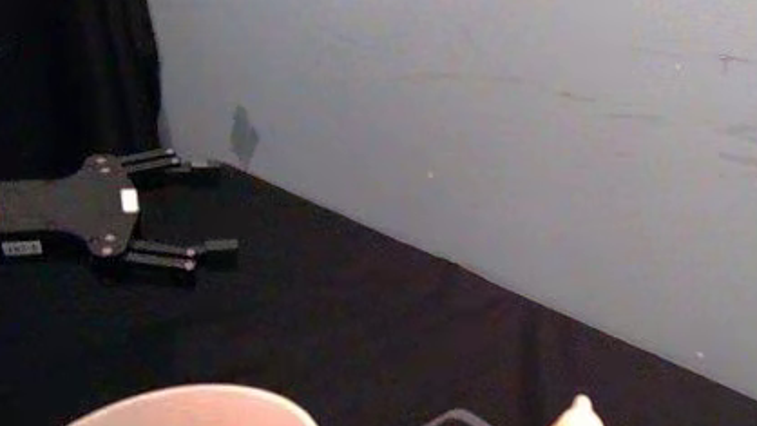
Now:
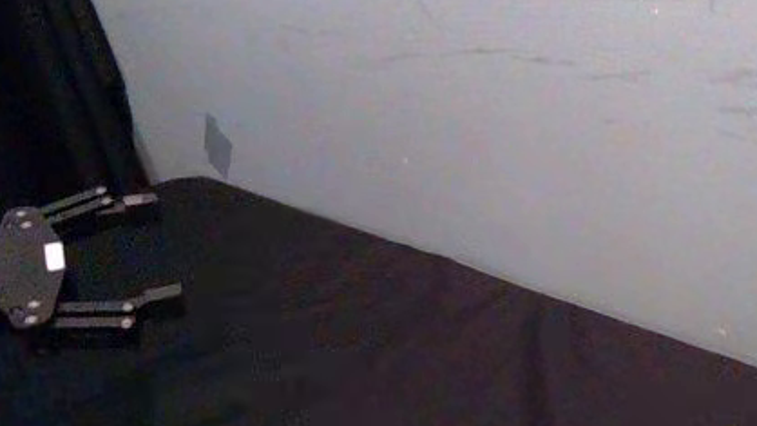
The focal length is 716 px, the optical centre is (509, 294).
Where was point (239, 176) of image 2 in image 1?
[260, 167]
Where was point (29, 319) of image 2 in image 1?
[106, 250]
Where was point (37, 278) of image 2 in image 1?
[113, 216]
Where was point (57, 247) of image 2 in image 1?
[131, 193]
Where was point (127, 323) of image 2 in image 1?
[190, 266]
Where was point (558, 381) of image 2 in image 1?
[550, 378]
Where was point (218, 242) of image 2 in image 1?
[237, 224]
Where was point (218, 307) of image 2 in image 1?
[237, 281]
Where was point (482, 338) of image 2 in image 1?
[483, 335]
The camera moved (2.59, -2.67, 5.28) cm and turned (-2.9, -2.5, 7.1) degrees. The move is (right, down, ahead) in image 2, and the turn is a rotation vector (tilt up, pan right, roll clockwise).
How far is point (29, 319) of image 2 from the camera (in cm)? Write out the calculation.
Match in image 1: (106, 250)
Lens distortion: small
Corrected for the turn = (106, 250) rotated by (2.9, 2.5, -7.1) degrees = (141, 262)
Shift in x = 141 − 29 = 112 px
Pixels from centre = 141 − 509 = -368 px
Depth = (focal length × move right − pixels from centre × move ahead) / shift = (716 × 2.59 − (-368) × 5.28) / 112 = (1854.44 − (-1943.04)) / 112 = 3797.48 / 112 = 33.9 cm
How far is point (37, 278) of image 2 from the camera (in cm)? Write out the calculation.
Match in image 1: (113, 216)
Lens distortion: small
Corrected for the turn = (113, 216) rotated by (2.9, 2.5, -7.1) degrees = (142, 228)
Shift in x = 142 − 37 = 105 px
Pixels from centre = 142 − 509 = -367 px
Depth = (focal length × move right − pixels from centre × move ahead) / shift = (716 × 2.59 − (-367) × 5.28) / 105 = (1854.44 − (-1937.76)) / 105 = 3792.2 / 105 = 36.1 cm
